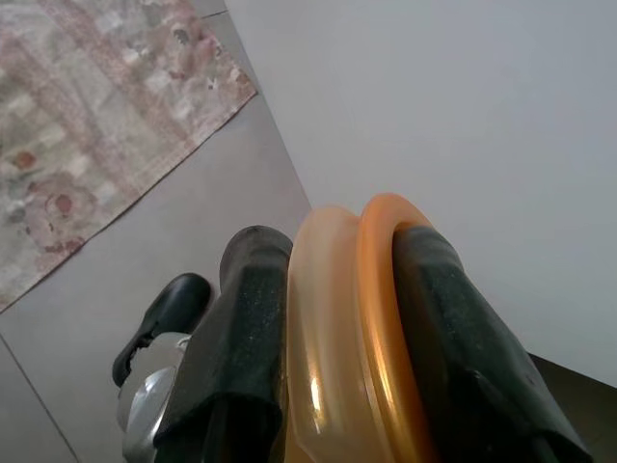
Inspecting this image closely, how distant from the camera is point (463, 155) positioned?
307 mm

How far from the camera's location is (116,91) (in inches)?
23.01

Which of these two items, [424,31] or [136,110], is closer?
[424,31]

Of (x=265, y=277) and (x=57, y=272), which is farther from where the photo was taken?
(x=57, y=272)

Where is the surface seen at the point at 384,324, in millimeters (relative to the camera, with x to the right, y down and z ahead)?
(12, 15, 66)

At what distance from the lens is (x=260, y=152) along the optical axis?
0.662 meters

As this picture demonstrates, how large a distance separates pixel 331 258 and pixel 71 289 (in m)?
0.631

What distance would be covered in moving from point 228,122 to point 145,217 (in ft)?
0.663

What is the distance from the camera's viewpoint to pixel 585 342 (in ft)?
0.945

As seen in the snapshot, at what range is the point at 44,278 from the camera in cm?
57.4

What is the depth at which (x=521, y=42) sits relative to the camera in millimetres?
226

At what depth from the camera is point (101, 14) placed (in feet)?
1.870

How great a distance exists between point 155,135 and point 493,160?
1.658ft

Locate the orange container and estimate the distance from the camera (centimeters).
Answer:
(357,338), 6.7 centimeters

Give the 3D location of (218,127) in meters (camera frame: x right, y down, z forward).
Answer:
(-0.153, -0.173, 0.636)

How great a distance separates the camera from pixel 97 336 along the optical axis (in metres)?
0.603

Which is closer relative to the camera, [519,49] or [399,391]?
[399,391]
